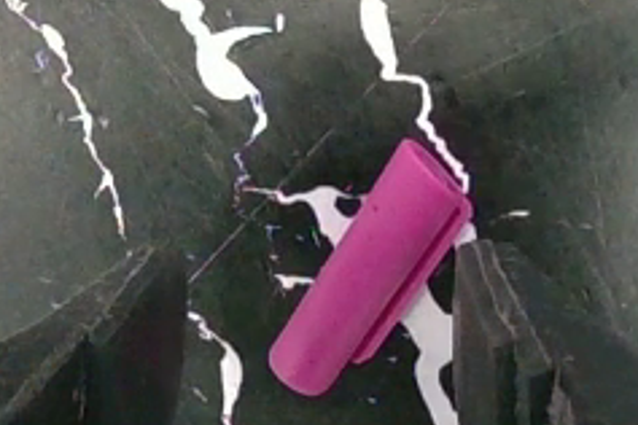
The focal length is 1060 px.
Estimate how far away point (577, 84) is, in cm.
15.4
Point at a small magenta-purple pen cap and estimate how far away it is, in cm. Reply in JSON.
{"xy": [413, 213], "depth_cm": 15.3}
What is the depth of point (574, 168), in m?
0.157
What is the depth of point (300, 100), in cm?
16.1
